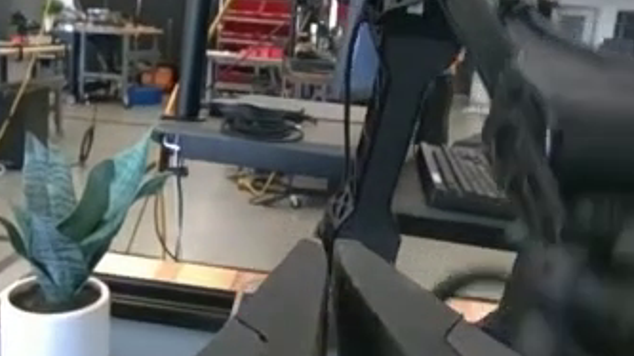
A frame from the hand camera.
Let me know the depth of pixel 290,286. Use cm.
Roughly 8.5 cm

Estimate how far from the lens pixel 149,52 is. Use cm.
Roughly 532.3 cm

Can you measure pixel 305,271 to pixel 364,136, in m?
Roughly 0.497 m

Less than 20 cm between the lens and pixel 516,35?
Nope

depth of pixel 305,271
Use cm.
Roughly 9.1 cm

